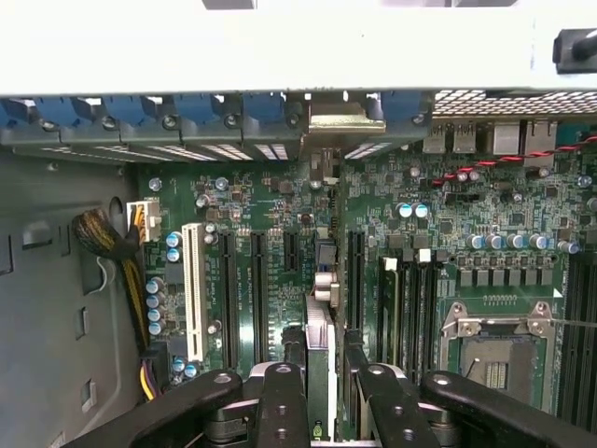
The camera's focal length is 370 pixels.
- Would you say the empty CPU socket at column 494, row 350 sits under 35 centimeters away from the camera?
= Yes.
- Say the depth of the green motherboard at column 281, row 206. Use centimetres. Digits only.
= 23.1
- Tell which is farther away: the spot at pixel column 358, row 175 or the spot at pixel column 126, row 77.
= spot at pixel column 358, row 175
